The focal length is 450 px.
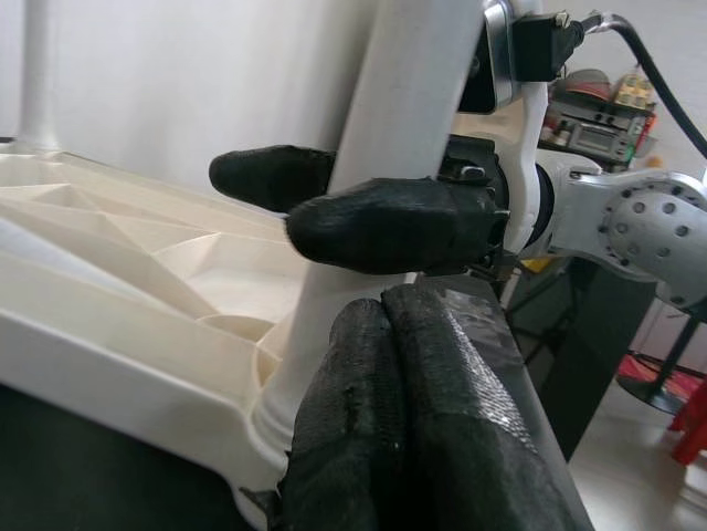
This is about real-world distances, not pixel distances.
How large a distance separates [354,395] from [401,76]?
4.46 inches

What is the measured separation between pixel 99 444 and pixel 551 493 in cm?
19.9

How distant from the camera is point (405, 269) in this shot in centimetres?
14.0

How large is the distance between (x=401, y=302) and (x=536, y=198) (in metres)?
0.144

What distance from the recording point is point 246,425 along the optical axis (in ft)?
0.588

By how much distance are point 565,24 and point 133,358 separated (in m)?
0.218

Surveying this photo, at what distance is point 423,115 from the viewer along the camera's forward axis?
14.7cm

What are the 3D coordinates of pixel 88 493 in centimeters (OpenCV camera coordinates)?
(-10.6, 9.0, 17.6)

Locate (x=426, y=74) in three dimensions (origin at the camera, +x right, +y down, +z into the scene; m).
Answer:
(0.021, -0.060, 0.143)

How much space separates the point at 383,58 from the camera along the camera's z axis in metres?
0.145

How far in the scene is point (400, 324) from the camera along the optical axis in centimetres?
7.5

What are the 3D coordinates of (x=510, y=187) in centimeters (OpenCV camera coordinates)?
(6.8, -3.4, 20.2)

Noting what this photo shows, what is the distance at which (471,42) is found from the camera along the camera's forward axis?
0.483 feet

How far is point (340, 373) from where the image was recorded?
67mm

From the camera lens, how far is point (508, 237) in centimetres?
20.7

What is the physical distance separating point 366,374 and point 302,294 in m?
0.101

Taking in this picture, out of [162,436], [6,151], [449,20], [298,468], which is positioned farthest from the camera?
[6,151]

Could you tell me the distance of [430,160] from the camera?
155 millimetres

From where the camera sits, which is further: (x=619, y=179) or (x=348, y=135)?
(x=619, y=179)

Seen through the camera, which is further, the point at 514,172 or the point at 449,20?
the point at 514,172

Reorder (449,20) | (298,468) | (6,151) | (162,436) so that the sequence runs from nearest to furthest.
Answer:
(298,468) < (449,20) < (162,436) < (6,151)

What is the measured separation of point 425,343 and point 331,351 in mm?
17

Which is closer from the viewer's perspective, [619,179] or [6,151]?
[619,179]
